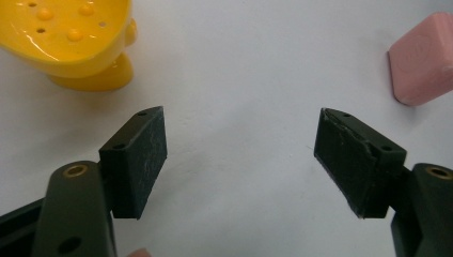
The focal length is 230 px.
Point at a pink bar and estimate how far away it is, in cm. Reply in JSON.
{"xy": [424, 59], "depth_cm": 20.1}
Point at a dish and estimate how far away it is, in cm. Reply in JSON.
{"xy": [75, 36], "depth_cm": 13.2}
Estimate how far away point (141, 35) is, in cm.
17.4
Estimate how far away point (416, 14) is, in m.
0.312
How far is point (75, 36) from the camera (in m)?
0.132
